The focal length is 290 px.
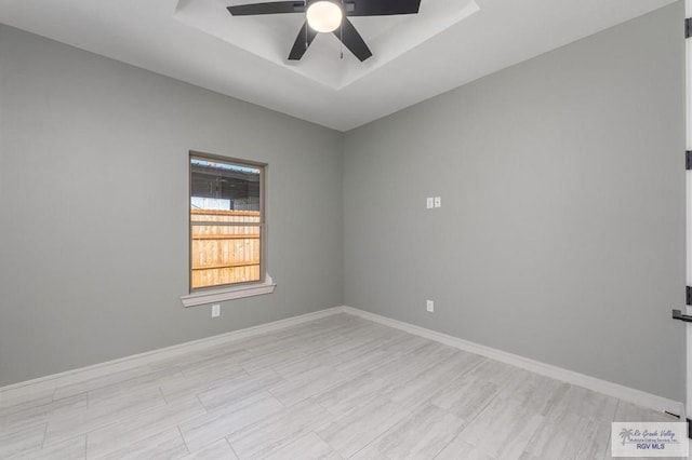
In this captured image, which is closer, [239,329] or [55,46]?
[55,46]

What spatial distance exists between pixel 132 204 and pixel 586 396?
4031 mm

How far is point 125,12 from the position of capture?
79.7 inches

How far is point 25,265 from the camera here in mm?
2170

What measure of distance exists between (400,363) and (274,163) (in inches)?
106

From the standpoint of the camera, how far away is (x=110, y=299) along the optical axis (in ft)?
8.23

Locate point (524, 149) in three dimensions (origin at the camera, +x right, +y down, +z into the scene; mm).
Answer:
(1601, -721, 2559)

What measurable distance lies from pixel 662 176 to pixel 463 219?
142cm

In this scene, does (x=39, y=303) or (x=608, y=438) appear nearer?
(x=608, y=438)

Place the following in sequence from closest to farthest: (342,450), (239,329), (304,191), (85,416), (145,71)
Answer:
(342,450) → (85,416) → (145,71) → (239,329) → (304,191)

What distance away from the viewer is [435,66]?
104 inches

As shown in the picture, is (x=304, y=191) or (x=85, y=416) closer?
(x=85, y=416)

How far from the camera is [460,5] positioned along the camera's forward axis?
2.09 m

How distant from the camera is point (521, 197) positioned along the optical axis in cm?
258

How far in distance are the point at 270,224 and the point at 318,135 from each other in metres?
1.48

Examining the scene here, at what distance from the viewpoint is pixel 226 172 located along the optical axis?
337cm

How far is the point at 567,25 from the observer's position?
2.12 metres

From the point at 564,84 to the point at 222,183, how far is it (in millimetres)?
3457

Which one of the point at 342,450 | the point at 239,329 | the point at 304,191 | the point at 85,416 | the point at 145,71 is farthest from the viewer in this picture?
the point at 304,191

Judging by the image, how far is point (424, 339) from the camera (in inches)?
128

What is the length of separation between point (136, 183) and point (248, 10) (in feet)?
5.93

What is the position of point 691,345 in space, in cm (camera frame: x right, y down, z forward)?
(159, 53, 131)

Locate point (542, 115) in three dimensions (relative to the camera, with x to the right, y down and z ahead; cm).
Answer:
(169, -99, 246)
